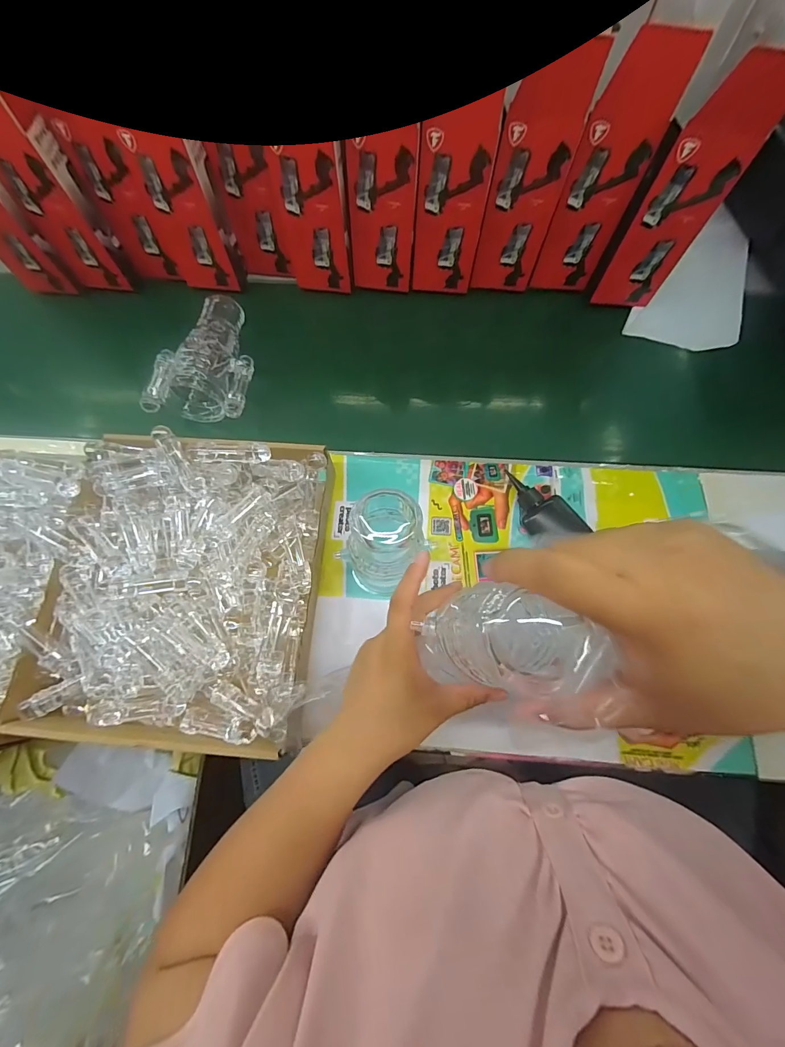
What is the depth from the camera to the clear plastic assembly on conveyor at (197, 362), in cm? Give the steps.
Opposite edges: (213, 294), (213, 423)
Physical size parallel to the image plane ≈ 17.4 cm
Size in pixels = 423 − 294 = 129 px
Focal length ≈ 390 px
Depth = focal length × physical size / size in pixels = 390 × 17.4 / 129 = 52.6 cm
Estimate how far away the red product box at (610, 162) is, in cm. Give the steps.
Opposite edges: (676, 23), (543, 289)
Physical size parallel to the image plane ≈ 36.0 cm
Size in pixels = √((676 − 543)² + (289 − 23)²) = 297 px
Depth = focal length × physical size / size in pixels = 390 × 36.0 / 297 = 47.3 cm
